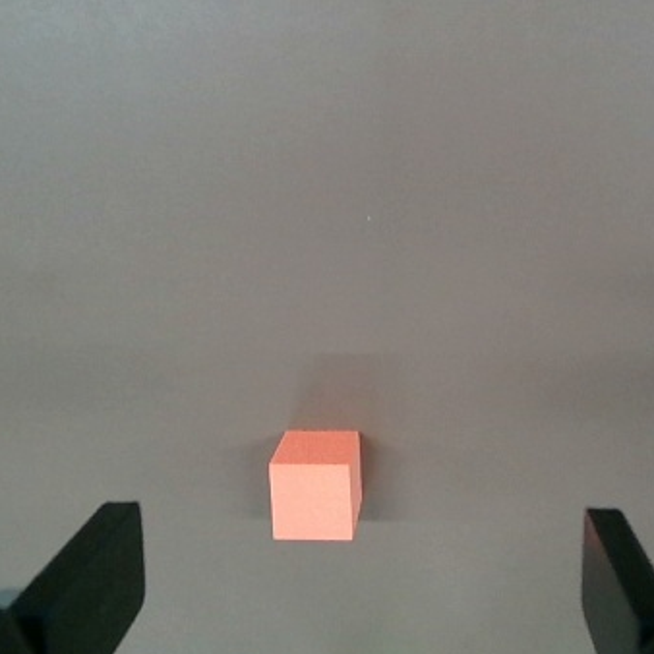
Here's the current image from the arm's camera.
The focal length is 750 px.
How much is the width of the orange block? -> Close to 6.7 centimeters.
